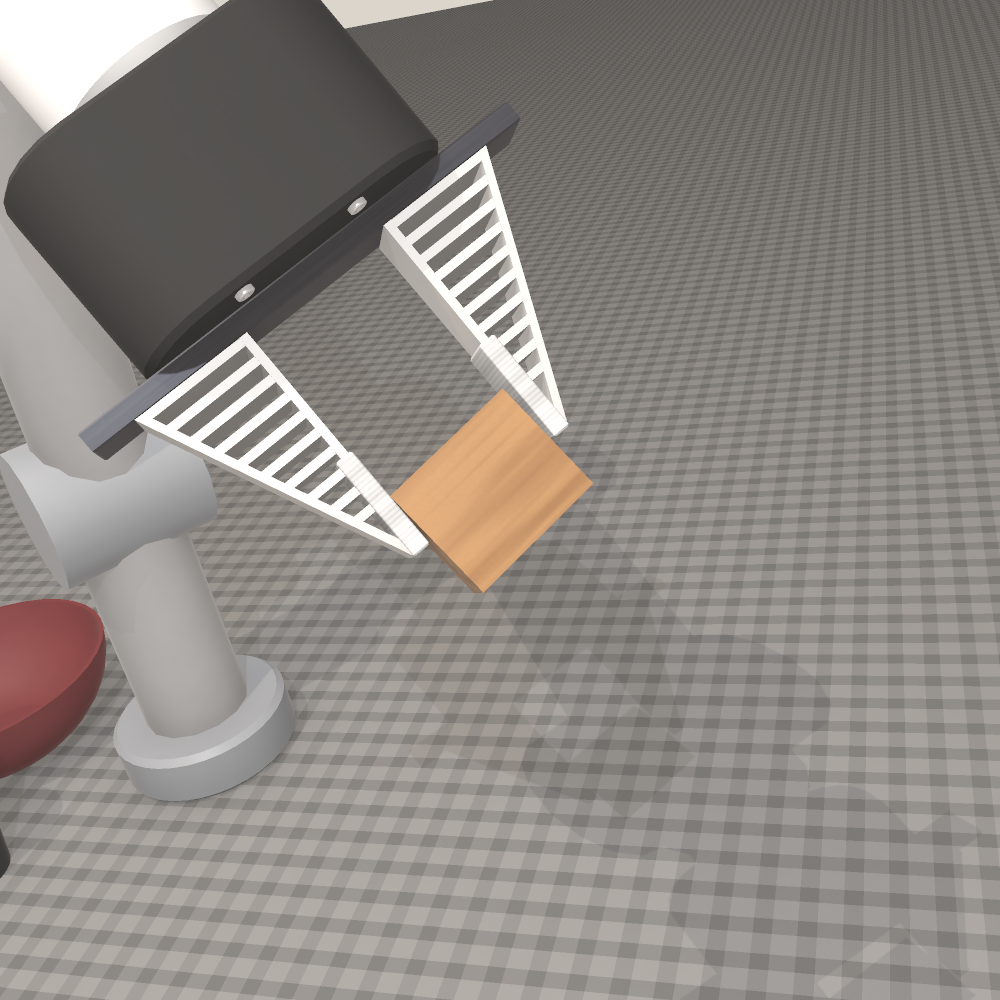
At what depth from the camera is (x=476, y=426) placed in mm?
294

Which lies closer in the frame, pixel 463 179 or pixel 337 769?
pixel 463 179

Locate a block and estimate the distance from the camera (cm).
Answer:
(490,492), 29.3 cm

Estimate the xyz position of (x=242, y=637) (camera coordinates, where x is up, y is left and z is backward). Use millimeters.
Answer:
(-106, 198, -913)

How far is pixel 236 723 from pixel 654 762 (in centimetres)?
26.6

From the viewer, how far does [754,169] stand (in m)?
1.77

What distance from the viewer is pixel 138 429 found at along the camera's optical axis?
0.956 ft

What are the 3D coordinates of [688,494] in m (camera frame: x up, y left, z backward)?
(0.004, -0.153, -0.965)

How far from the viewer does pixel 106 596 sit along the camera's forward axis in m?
0.71

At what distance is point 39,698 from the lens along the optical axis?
0.89 meters

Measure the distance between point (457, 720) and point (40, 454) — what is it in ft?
1.00

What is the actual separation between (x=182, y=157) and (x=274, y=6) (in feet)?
0.14

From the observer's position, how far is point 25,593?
1051 mm

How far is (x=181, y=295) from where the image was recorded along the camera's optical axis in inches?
10.56

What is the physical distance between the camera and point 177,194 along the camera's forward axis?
269mm

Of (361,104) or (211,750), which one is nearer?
(361,104)

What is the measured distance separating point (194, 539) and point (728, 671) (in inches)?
21.03

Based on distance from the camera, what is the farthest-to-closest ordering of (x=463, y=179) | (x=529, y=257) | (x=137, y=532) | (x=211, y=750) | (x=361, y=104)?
1. (x=529, y=257)
2. (x=211, y=750)
3. (x=137, y=532)
4. (x=463, y=179)
5. (x=361, y=104)
